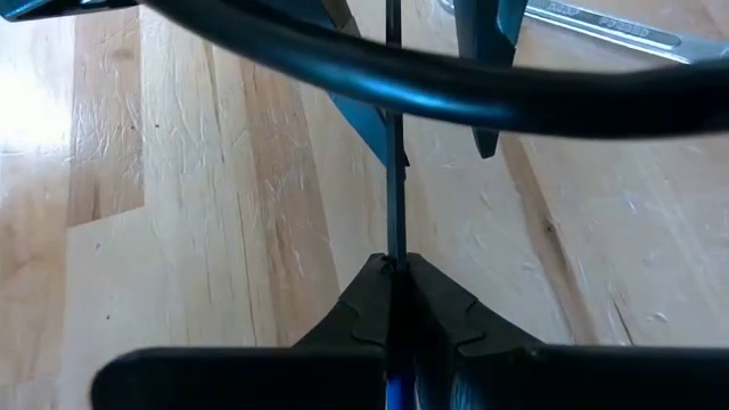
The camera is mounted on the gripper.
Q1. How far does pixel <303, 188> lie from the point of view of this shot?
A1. 16 cm

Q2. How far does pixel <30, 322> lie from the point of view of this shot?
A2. 17 cm

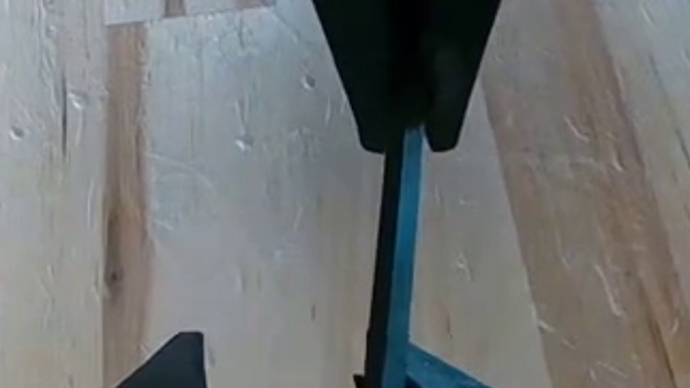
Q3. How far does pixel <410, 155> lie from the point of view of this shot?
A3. 11 cm

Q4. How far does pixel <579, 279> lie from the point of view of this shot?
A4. 15 cm

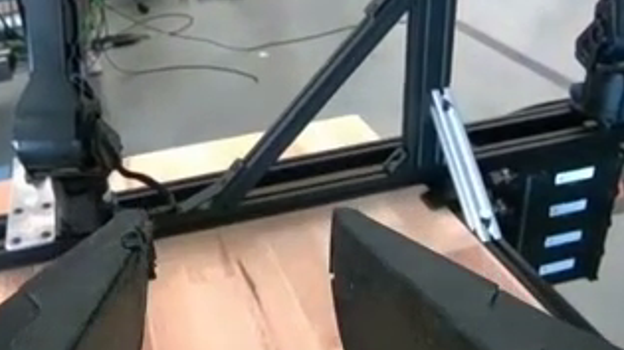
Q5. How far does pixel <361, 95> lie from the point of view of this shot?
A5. 244 cm

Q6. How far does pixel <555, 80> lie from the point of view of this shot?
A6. 269 cm

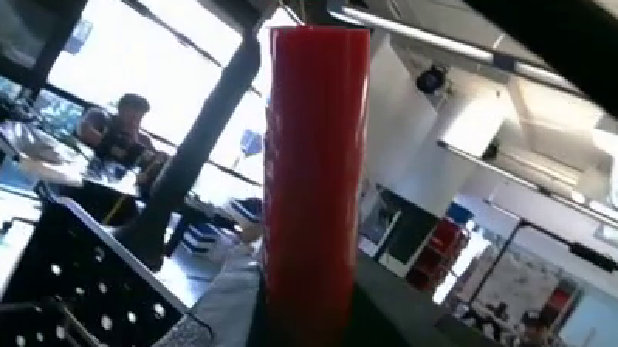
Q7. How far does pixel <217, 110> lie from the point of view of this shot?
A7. 195 cm

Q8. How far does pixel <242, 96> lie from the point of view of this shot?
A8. 198 cm

